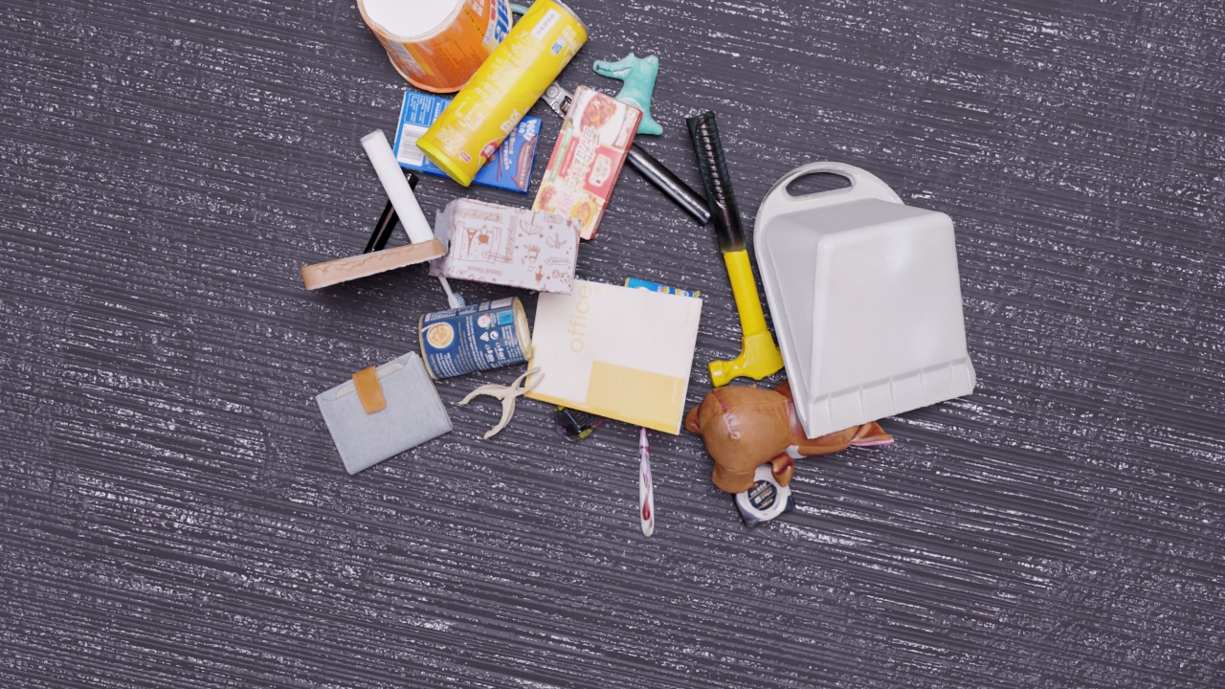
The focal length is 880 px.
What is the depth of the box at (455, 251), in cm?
89.4
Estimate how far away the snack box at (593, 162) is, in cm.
97.3
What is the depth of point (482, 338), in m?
0.943
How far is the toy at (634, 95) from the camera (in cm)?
98.7
